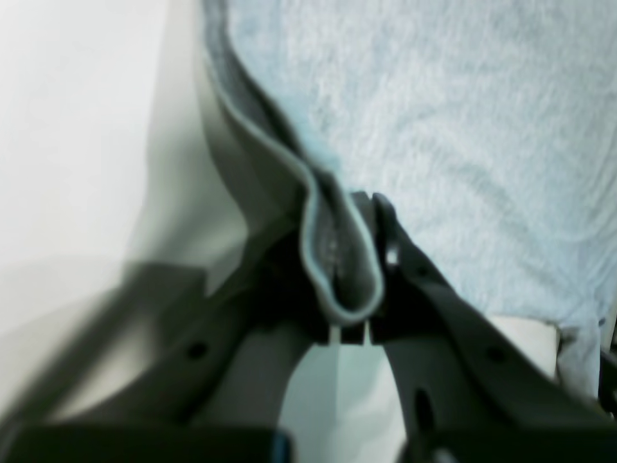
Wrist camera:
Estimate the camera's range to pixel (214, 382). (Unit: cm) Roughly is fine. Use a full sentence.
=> Measured from the camera, pixel (214, 382) is 6 centimeters away.
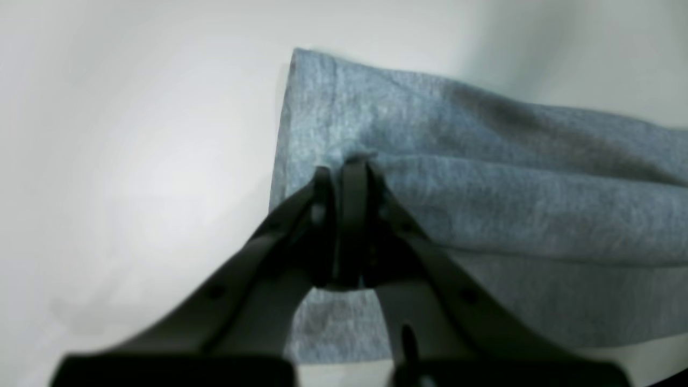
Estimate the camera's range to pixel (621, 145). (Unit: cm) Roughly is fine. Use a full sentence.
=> Measured from the camera, pixel (621, 145) is 18 centimeters away.
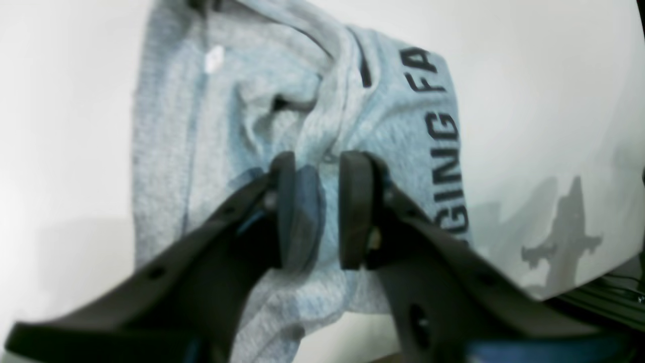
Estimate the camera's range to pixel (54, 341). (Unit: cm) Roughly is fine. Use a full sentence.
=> Measured from the camera, pixel (54, 341) is 4 centimeters away.
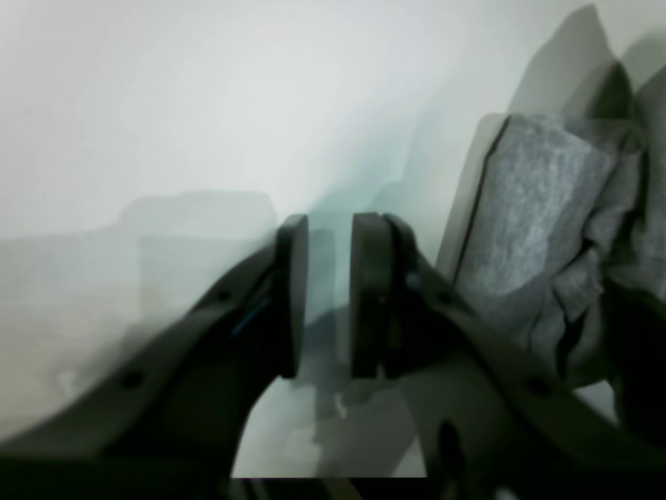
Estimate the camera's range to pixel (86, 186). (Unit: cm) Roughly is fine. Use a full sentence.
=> Measured from the camera, pixel (86, 186) is 13 centimeters away.
